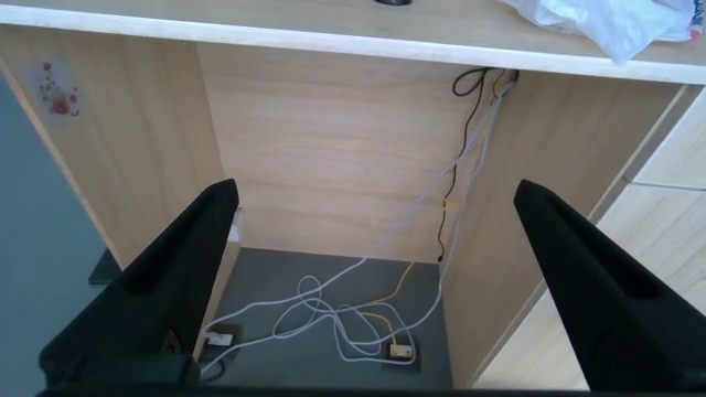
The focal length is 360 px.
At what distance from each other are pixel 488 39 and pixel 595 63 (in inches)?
4.21

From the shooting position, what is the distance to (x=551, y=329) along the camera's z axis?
0.722m

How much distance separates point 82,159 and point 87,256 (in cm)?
92.9

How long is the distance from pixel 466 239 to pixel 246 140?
2.236ft

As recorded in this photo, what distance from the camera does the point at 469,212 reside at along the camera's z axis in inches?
40.97

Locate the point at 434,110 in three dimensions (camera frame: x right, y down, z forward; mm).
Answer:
(208, -240, 942)

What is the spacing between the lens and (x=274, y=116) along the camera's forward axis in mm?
977

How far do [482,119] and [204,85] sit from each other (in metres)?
0.705

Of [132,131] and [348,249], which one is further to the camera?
[348,249]

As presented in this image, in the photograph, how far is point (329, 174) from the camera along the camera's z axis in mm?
1099

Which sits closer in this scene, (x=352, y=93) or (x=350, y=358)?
(x=352, y=93)

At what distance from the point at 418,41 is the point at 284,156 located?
2.431ft

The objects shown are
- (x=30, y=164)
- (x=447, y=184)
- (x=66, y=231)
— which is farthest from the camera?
(x=30, y=164)

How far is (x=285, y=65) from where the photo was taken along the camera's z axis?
2.897 feet

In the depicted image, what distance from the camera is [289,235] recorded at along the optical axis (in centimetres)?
128.4

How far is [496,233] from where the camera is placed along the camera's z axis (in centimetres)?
85.2

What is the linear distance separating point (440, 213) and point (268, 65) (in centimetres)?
67.0

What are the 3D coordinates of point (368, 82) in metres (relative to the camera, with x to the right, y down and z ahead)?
(0.040, -0.300, 0.901)

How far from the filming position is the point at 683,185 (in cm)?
46.6

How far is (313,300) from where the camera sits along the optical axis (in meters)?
1.208

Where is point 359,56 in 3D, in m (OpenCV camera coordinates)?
(0.015, -0.348, 0.864)

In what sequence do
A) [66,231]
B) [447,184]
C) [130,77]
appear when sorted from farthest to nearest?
[66,231]
[447,184]
[130,77]

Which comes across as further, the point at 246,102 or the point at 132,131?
the point at 246,102
